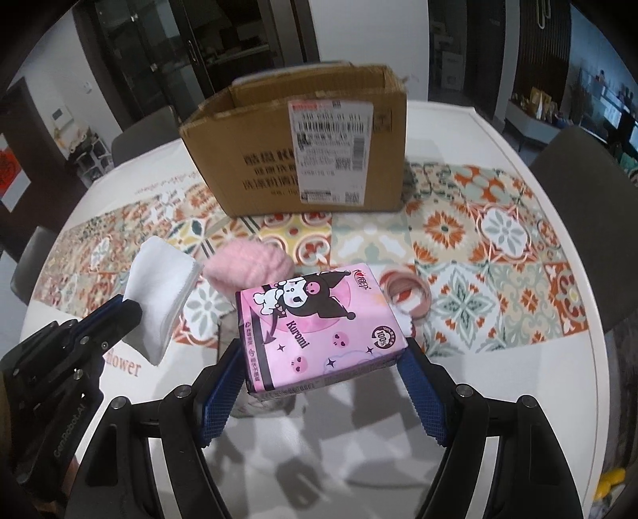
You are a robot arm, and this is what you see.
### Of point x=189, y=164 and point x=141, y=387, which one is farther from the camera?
point x=189, y=164

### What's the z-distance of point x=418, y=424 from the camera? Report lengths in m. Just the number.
0.166

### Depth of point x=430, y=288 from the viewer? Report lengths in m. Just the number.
0.227

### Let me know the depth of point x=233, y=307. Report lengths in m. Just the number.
0.249

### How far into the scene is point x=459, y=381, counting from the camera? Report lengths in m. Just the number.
0.178

